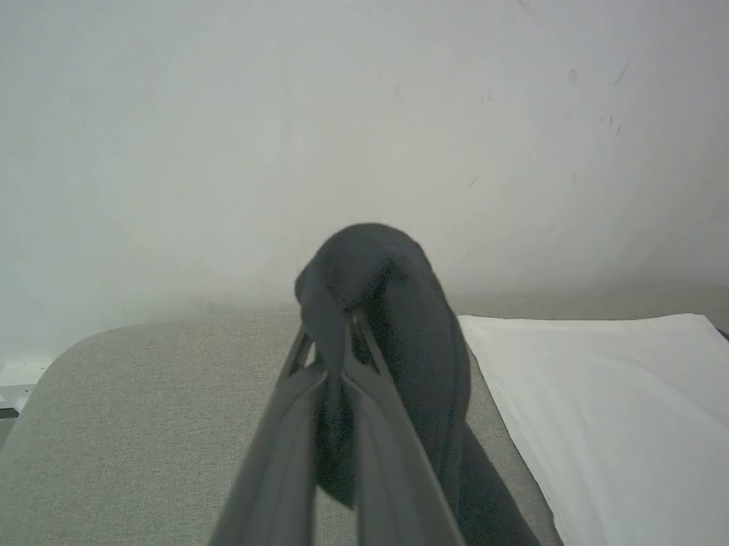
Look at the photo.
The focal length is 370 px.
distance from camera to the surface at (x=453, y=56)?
Roughly 0.381 m

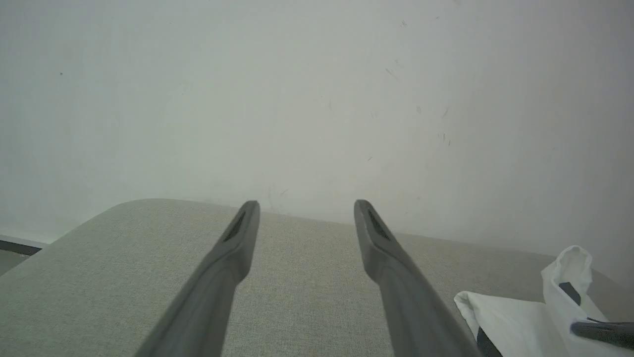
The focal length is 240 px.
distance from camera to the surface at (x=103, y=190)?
Roughly 0.643 m

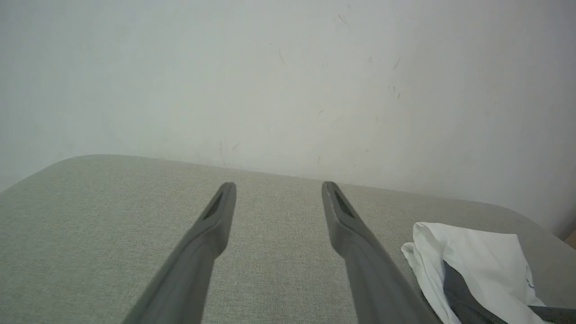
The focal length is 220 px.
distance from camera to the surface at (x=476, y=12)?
Roughly 0.458 m

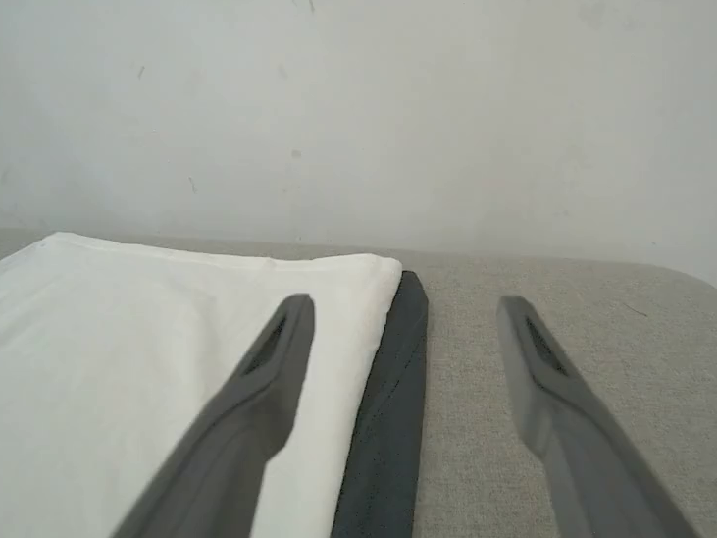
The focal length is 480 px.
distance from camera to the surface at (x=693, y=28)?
Roughly 0.408 m

